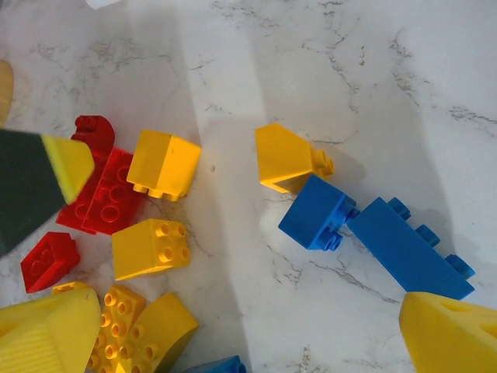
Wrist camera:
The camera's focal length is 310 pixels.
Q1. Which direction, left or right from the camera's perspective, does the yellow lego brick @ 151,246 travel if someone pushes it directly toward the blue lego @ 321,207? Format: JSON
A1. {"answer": "right"}

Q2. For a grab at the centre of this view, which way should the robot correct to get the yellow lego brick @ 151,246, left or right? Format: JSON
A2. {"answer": "left"}

